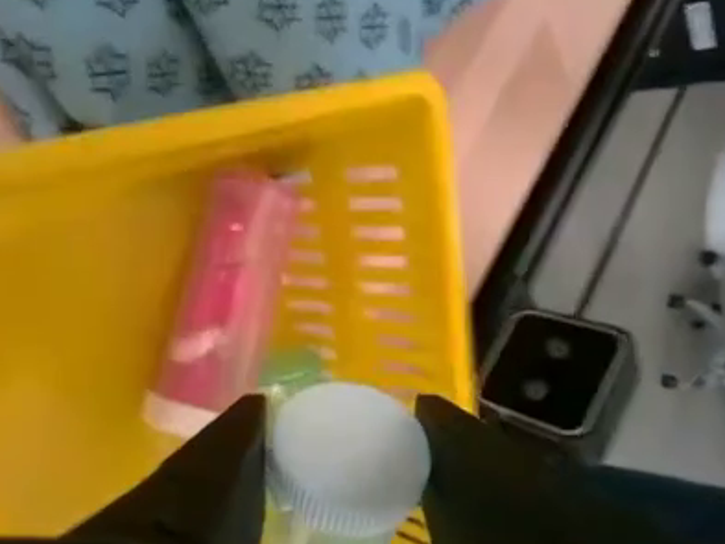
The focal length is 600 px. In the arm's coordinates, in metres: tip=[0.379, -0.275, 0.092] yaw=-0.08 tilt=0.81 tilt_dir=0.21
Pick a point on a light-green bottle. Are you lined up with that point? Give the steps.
Light-green bottle: at (325, 487)
Spot straight below the gripper: (110, 359)
Error right in the image ~ -0.016 m, ignoring height (the point only appears right of the landing spot because of the viewpoint)
Error up in the image ~ -0.004 m
Image right, in the arm's axes = (cos(yaw), sin(yaw)) = (cos(-0.08), sin(-0.08)) = (0.997, -0.080)
Image up, in the arm's axes = (-sin(yaw), cos(yaw)) = (0.080, 0.997)
Move = error right * image right + error up * image up = -0.016 * (0.997, -0.080) + (-0.004) * (0.080, 0.997) = (-0.016, -0.003) m
Goal = tip + move = (0.379, -0.275) + (-0.016, -0.003) = (0.363, -0.278) m
Length of the move = sqrt((-0.016)**2 + (-0.003)**2) = 0.016 m
Lined up (within 0.02 m)? 0.016 < 0.02, so yes
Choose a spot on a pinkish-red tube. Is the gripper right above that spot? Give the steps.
Pinkish-red tube: at (218, 312)
Spot straight below the gripper: (110, 359)
Error right in the image ~ 0.022 m
Error up in the image ~ 0.013 m
Image right, in the arm's axes = (cos(yaw), sin(yaw)) = (cos(-0.08), sin(-0.08)) = (0.997, -0.080)
Image up, in the arm's axes = (-sin(yaw), cos(yaw)) = (0.080, 0.997)
Move = error right * image right + error up * image up = 0.022 * (0.997, -0.080) + 0.013 * (0.080, 0.997) = (0.023, 0.011) m
Goal = tip + move = (0.379, -0.275) + (0.023, 0.011) = (0.402, -0.264) m
Length of the move = sqrt(0.023**2 + 0.011**2) = 0.025 m
Lined up (within 0.02 m)? 0.025 >= 0.02, so no
